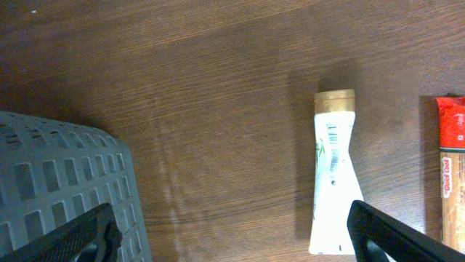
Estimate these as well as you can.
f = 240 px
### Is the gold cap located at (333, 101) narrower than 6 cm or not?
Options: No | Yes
Yes

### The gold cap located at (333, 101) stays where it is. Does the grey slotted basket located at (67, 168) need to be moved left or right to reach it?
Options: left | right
right

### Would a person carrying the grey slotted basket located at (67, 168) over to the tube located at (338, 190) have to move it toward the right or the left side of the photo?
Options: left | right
right

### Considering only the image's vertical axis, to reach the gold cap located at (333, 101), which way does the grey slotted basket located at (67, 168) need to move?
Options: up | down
up

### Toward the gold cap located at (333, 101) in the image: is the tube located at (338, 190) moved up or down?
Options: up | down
up

